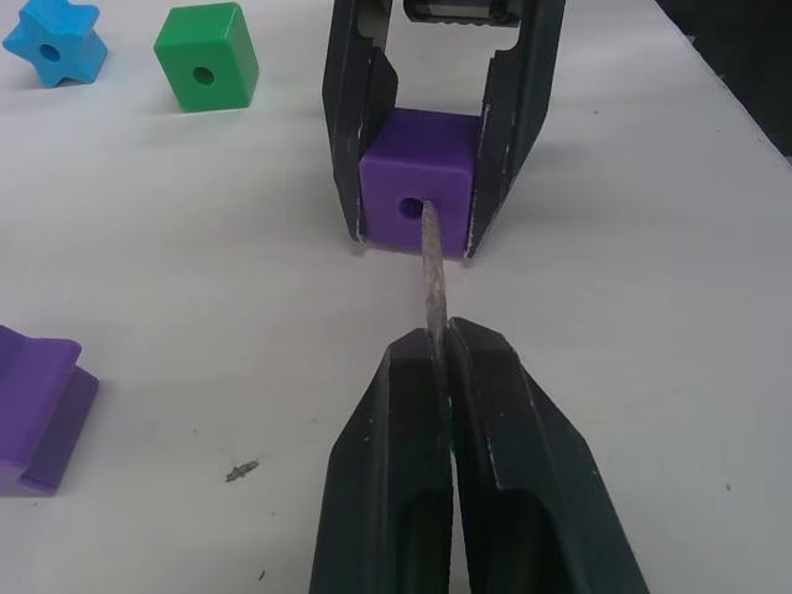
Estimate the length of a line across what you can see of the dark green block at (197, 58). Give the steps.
Real size: about 3.7 cm
Edges: (160, 62), (253, 53)
Size in pixels = sqrt((253 - 160)^2 + (62 - 53)^2) = 93 px
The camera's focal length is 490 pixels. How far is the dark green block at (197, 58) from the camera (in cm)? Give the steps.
Depth = focal length * real size / size in pixels = 490 * 3.7 / 93 = 19.5 cm
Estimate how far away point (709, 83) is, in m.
0.187
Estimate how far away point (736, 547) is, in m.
0.094
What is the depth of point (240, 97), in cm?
19.6
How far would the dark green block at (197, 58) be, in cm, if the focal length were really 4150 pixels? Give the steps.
Depth = focal length * real size / size in pixels = 4150 * 3.7 / 93 = 165.1 cm
